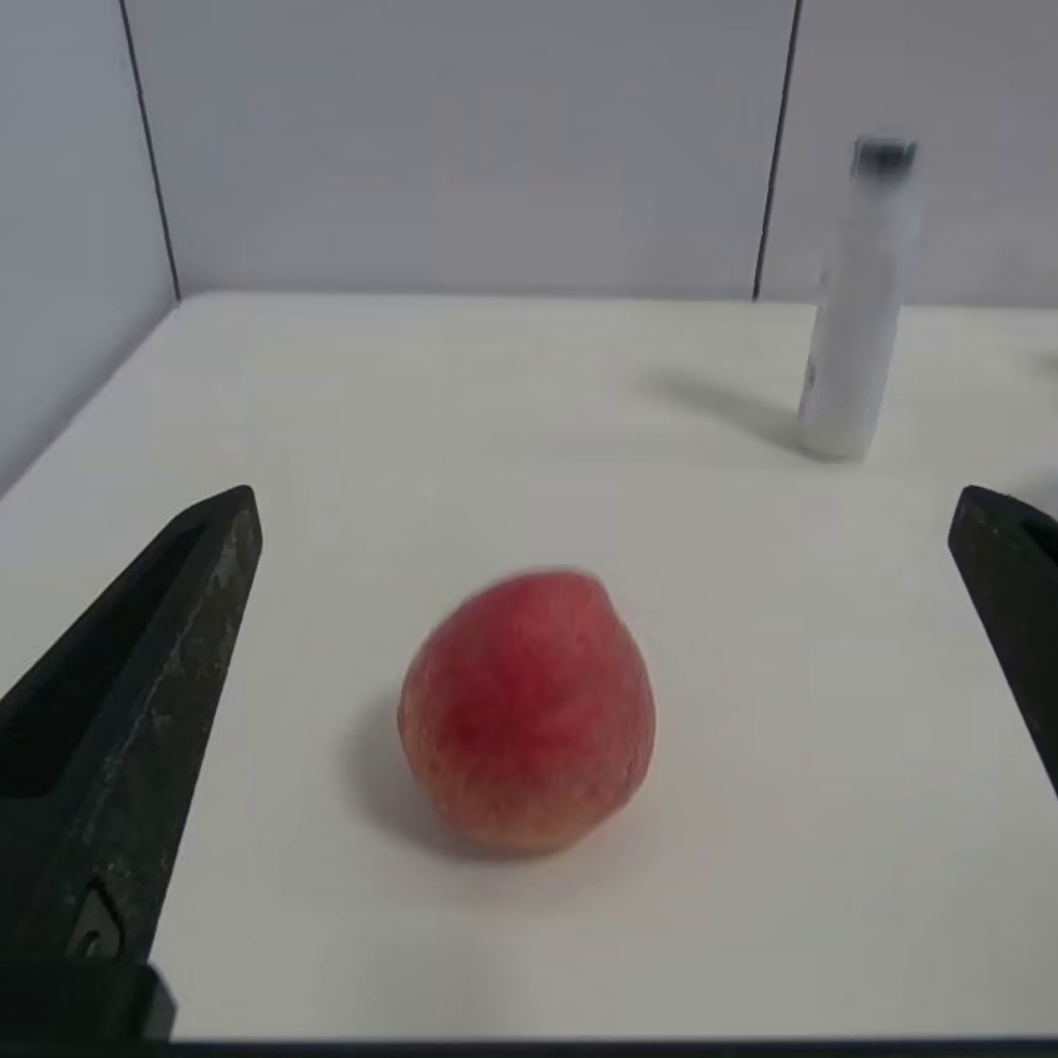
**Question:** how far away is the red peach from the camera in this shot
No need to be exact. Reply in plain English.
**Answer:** From the lens, the red peach is about 24 cm away.

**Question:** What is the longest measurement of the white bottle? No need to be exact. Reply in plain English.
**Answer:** The estimated length of the white bottle is 15 cm.

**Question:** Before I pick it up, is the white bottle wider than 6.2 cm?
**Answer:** Nope

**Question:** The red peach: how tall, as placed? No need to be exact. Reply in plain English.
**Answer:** The red peach rises 7 cm from the table.

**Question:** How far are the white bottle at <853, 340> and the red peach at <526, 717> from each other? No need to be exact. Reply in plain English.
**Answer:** The distance from the white bottle at <853, 340> to the red peach at <526, 717> is 28 cm.

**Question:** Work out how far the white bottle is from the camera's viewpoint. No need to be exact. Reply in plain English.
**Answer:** The camera is separated from the white bottle by 43 cm.

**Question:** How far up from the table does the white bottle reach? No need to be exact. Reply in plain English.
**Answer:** In this pose, the height of the white bottle is 14 cm.

